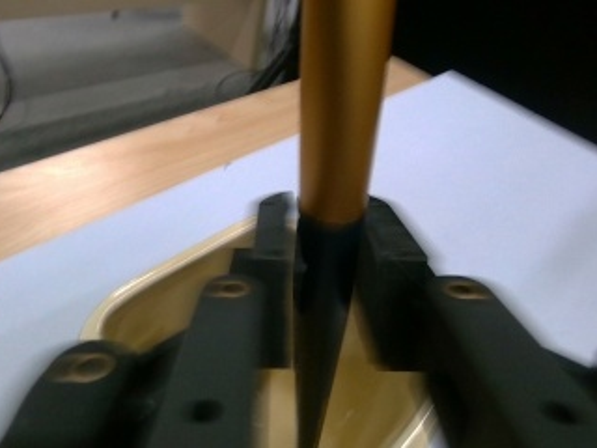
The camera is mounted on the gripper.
(1) How far does the surface at (555, 86) sit from the surface at (560, 333)? Report lengths in millimetres.
Solution: 631 mm
(2) Pick the nearer of the surface at (415, 84) and the surface at (127, 77).
Solution: The surface at (415, 84)
(3) How far does the camera sit from the surface at (277, 224)? Report lengths in millimetres.
Solution: 84 mm
(4) What's the depth to the surface at (224, 247)? Report lengths in millimetres.
Solution: 120 mm
